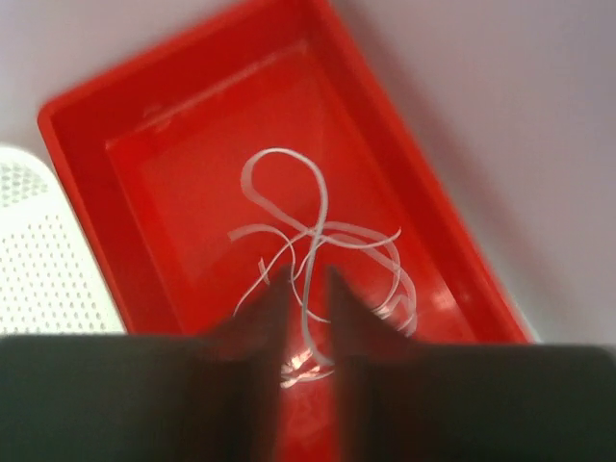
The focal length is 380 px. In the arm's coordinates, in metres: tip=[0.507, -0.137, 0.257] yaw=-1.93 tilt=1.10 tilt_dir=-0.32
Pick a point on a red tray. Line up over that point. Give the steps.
Red tray: pixel (87, 183)
Where the gripper would land: (326, 303)
Error right in the image ≈ -0.221 m
Error up in the image ≈ 0.110 m
Image right, in the arm's axes = (cos(yaw), sin(yaw)) = (cos(-1.93), sin(-1.93)) = (-0.352, -0.936)
Image up, in the arm's axes = (-sin(yaw), cos(yaw)) = (0.936, -0.352)
Move = error right * image right + error up * image up = -0.221 * (-0.352, -0.936) + 0.110 * (0.936, -0.352) = (0.181, 0.168) m
Target = tip + move = (0.507, -0.137) + (0.181, 0.168) = (0.688, 0.031) m
Length of the move = sqrt(0.181^2 + 0.168^2) = 0.247 m
Lined up already (within 0.02 m)? 0.247 >= 0.02, so no
